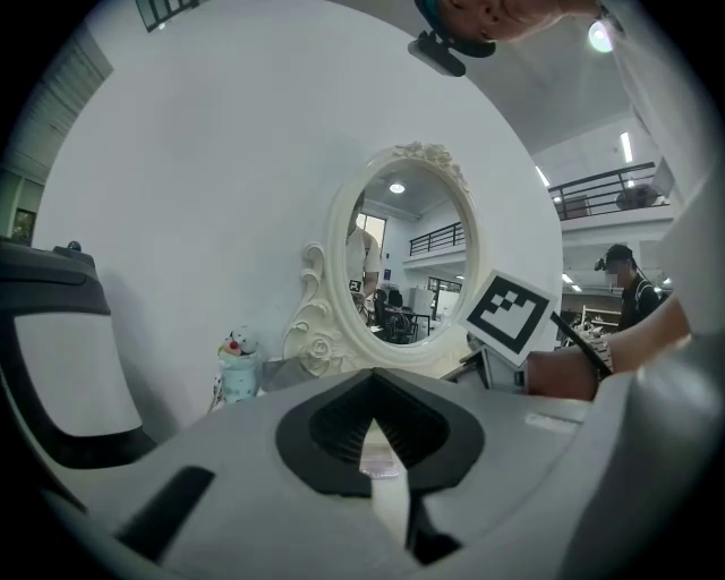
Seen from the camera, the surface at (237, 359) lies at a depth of 27 cm.
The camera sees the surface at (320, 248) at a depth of 37 cm.
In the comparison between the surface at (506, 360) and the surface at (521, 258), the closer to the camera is the surface at (506, 360).
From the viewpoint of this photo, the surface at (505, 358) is 10 cm away.
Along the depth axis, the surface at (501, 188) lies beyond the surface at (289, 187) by 25 cm.
